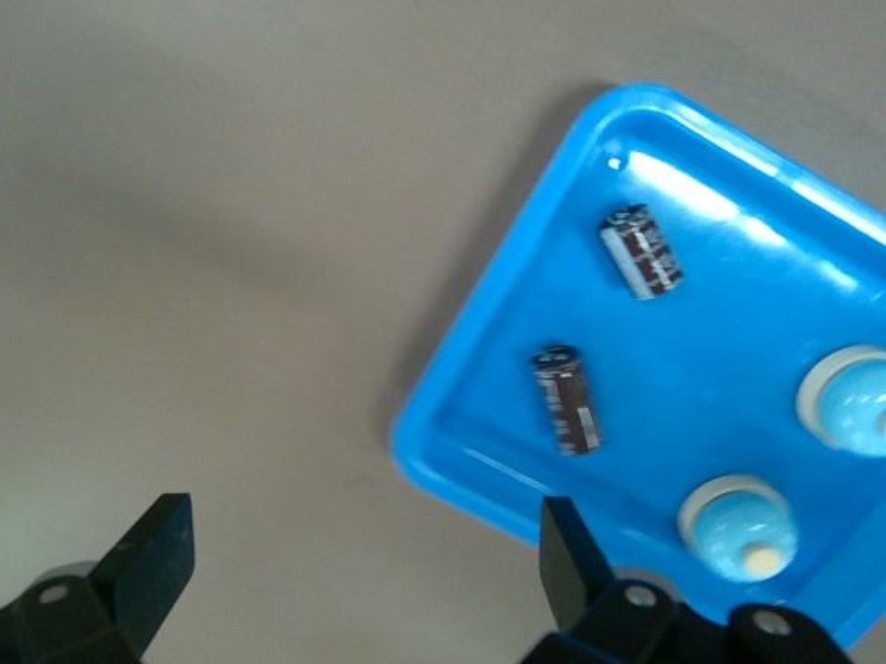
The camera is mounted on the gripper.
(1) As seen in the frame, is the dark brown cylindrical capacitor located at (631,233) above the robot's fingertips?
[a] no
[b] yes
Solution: [b]
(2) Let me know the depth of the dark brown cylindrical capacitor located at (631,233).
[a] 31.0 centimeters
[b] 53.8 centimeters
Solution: [a]
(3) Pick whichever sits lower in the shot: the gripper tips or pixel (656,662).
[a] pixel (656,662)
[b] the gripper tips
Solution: [a]
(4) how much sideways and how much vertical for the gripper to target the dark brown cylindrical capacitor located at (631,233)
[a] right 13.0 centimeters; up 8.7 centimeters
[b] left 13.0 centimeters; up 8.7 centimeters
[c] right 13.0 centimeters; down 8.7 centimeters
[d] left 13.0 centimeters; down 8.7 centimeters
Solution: [a]
